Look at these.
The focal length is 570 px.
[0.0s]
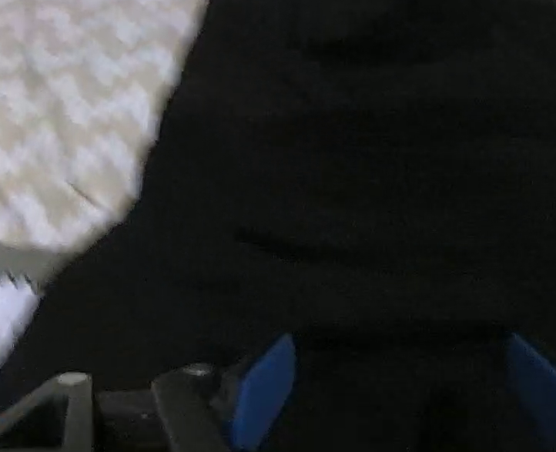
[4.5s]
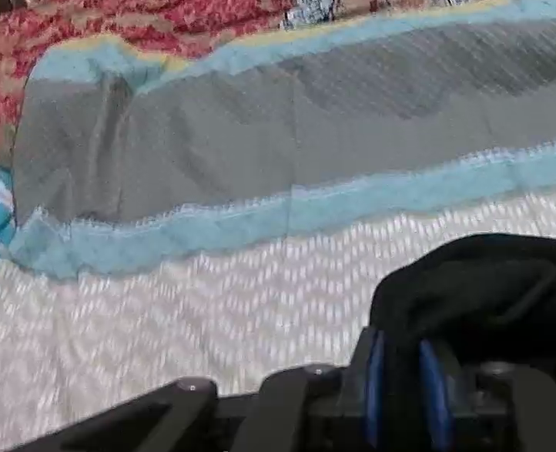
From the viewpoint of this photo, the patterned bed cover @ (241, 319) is 42 cm away.
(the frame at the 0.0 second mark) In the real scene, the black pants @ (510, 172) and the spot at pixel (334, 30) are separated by 11 cm, point to point.
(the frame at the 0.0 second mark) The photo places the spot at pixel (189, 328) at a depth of 20 cm.
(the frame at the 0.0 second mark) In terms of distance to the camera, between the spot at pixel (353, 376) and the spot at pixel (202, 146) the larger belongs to the spot at pixel (202, 146).
